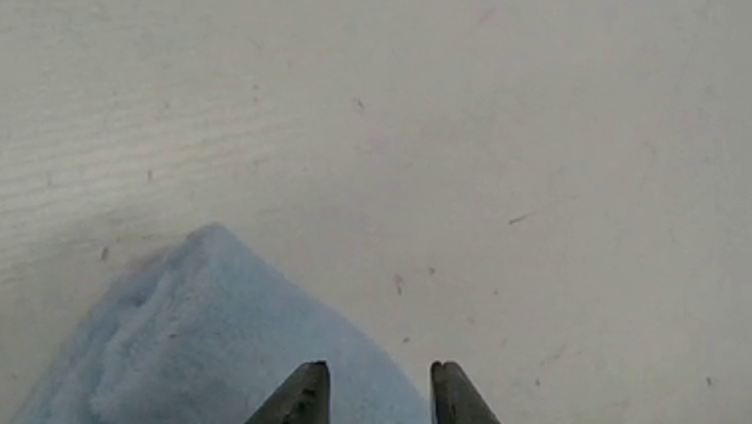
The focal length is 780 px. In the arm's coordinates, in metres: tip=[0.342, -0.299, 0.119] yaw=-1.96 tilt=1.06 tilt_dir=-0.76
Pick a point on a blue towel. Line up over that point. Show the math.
Blue towel: at (201, 333)
Going straight down, the gripper lands at: (220, 359)
Offset right in the image ~ -0.005 m
Offset up in the image ~ 0.007 m
Image right, in the arm's axes = (cos(yaw), sin(yaw)) = (cos(-1.96), sin(-1.96)) = (-0.379, -0.925)
Image up, in the arm's axes = (-sin(yaw), cos(yaw)) = (0.925, -0.379)
Move = offset right * image right + offset up * image up = -0.005 * (-0.379, -0.925) + 0.007 * (0.925, -0.379) = (0.008, 0.002) m
Target = tip + move = (0.342, -0.299) + (0.008, 0.002) = (0.350, -0.297) m
Length of the move = sqrt(0.008**2 + 0.002**2) = 0.008 m
Lined up before the move (within 0.02 m)? 0.008 < 0.02, so yes
